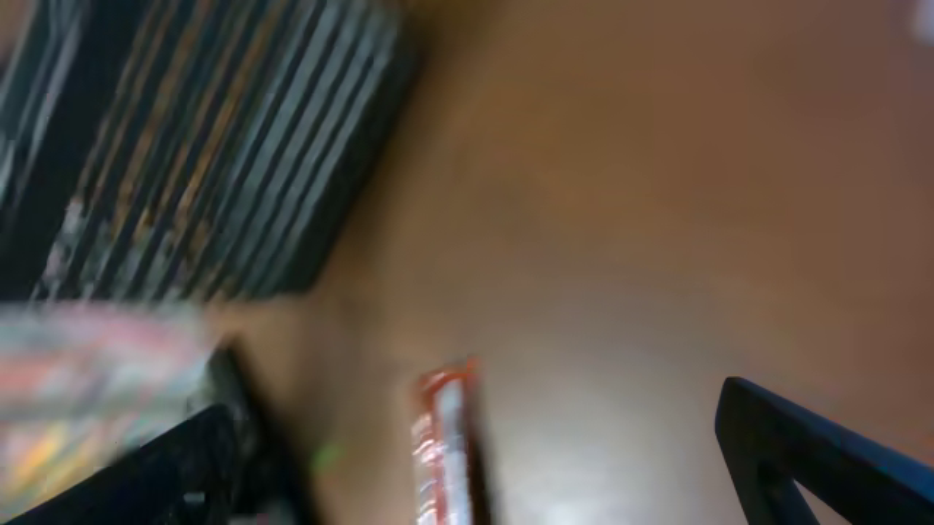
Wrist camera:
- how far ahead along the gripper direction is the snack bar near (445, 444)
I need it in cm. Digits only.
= 21.8
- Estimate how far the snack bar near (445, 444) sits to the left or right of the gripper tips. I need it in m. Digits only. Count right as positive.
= -0.015
